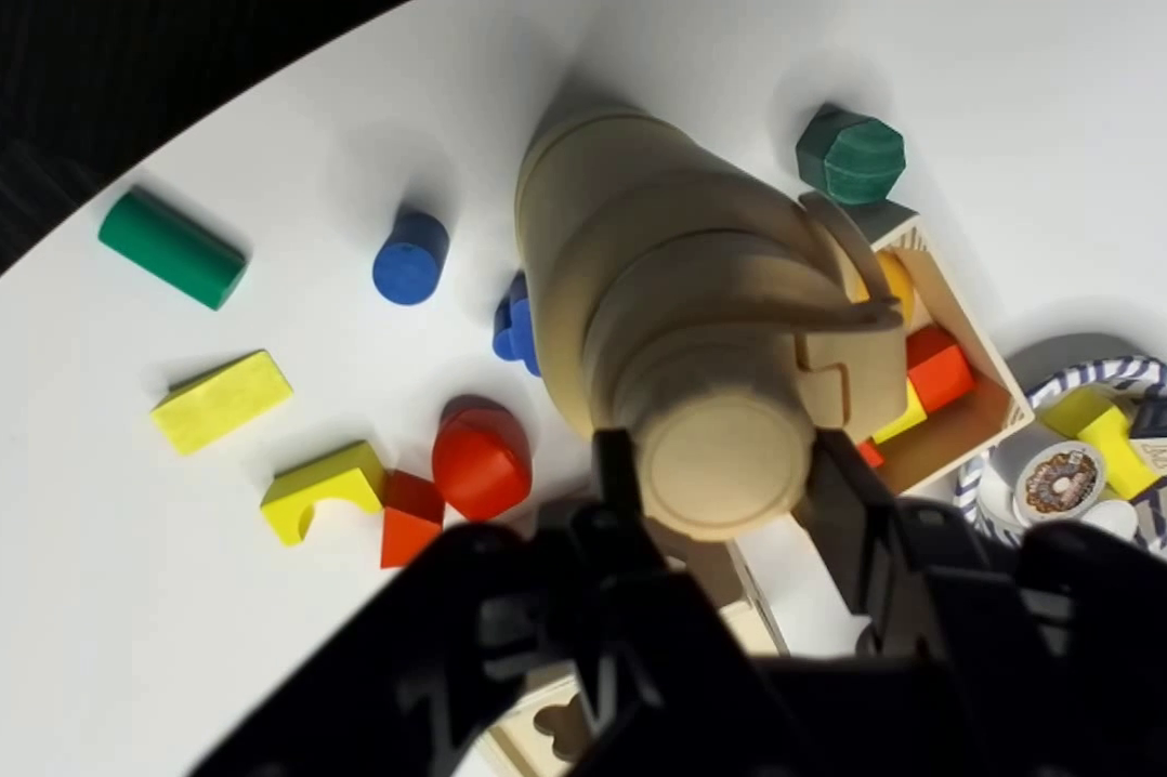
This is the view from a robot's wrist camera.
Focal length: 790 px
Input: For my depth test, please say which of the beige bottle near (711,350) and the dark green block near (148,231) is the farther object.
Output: It's the dark green block.
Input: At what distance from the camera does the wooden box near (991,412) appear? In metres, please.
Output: 0.42 m.
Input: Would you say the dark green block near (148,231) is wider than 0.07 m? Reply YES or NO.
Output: NO.
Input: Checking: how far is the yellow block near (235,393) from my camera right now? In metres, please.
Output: Estimated at 0.44 m.
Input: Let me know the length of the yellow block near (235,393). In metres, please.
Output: It's 0.07 m long.
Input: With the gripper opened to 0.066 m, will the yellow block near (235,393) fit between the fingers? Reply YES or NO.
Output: YES.
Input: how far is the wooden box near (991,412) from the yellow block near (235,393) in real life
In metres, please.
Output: Just about 0.40 m.
